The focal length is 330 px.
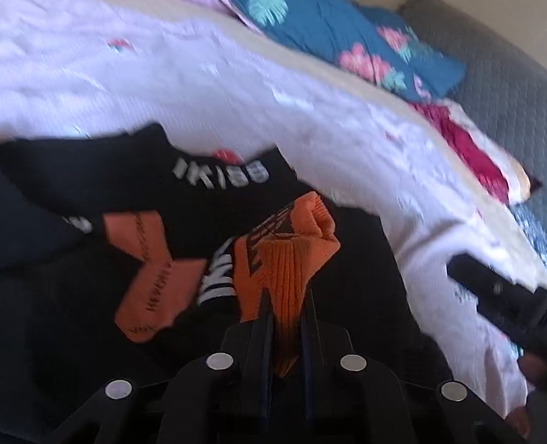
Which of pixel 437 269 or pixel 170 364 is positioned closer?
pixel 170 364

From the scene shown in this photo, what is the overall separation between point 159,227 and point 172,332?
8.4 cm

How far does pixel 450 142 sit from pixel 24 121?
1237 mm

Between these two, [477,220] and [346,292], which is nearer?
[346,292]

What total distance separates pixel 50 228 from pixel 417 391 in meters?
0.203

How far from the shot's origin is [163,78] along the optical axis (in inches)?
14.39

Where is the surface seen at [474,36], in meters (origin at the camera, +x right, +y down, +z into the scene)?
(1.085, -1.015, 1.308)

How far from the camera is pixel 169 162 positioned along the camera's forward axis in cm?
26.8

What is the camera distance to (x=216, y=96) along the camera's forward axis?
400 millimetres

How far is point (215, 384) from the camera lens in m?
0.068

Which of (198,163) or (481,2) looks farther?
(481,2)

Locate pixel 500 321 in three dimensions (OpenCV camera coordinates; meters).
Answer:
(0.113, 0.050, 0.128)

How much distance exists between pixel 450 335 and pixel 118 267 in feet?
1.100

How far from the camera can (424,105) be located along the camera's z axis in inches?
45.82

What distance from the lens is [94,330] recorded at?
14.9 cm

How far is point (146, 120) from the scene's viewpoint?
11.68 inches

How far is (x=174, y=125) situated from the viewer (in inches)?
12.38
